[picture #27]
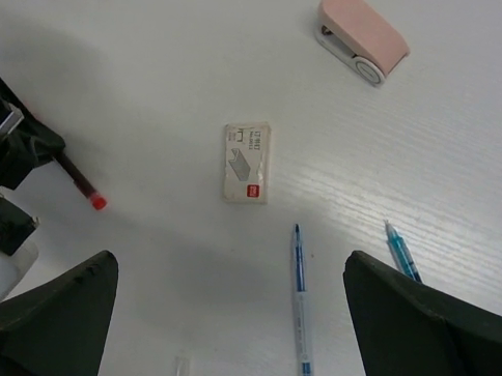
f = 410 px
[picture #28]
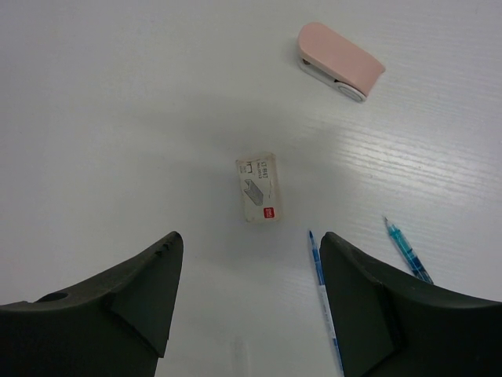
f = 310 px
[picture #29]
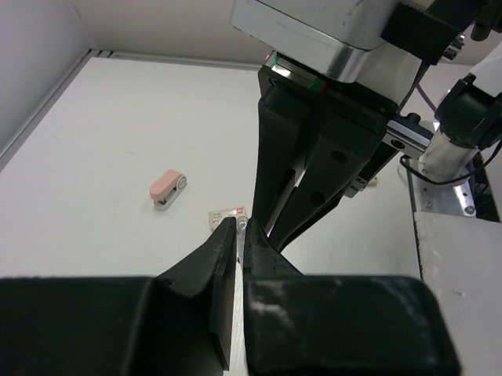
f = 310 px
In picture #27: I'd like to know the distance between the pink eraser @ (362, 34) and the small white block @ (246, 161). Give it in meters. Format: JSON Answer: {"result_m": 0.108}
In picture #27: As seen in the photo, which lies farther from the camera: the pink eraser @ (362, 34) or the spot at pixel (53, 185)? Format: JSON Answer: {"result": "spot at pixel (53, 185)"}
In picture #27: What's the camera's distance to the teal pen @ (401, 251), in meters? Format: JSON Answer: {"result_m": 0.271}
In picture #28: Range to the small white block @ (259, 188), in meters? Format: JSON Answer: {"result_m": 0.249}
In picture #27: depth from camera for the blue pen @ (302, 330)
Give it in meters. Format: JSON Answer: {"result_m": 0.278}
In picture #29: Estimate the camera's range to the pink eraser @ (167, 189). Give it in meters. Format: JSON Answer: {"result_m": 0.466}
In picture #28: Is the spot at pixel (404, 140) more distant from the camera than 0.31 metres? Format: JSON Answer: {"result": false}
